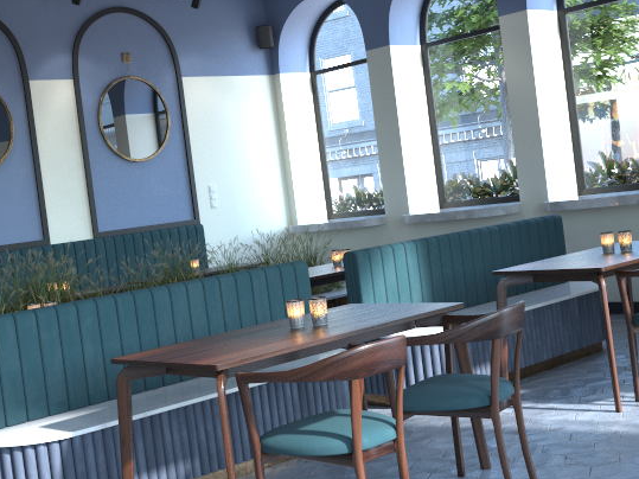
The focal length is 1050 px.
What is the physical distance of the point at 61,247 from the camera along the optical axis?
378 inches

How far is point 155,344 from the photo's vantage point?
17.1 feet

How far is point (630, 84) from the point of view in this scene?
365 inches

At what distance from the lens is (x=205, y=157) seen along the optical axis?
10.9 meters

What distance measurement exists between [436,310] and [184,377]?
1447 millimetres

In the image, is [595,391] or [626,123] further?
[626,123]

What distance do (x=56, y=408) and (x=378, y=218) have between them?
246 inches

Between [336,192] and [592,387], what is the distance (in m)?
5.96

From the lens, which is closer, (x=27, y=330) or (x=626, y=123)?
(x=27, y=330)

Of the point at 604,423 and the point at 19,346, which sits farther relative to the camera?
the point at 604,423

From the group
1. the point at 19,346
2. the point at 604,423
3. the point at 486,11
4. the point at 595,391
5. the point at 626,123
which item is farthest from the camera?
the point at 486,11

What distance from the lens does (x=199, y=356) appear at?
4.03 meters

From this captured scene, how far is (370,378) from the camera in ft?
20.9

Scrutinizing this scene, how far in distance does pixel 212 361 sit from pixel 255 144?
7732mm

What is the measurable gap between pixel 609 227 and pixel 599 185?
0.70 m

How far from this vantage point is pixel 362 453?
367 centimetres

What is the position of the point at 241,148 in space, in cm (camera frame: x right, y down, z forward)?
(-85, -98, 1130)

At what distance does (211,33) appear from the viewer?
1109cm

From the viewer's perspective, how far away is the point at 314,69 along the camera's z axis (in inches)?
468

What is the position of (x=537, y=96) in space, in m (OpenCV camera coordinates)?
(1.90, -1.25, 9.37)

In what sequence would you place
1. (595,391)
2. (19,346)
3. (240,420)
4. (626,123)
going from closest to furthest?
(19,346) < (240,420) < (595,391) < (626,123)

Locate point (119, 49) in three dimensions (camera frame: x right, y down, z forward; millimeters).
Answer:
(-1976, -1879, 10253)

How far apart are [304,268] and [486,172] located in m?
4.86
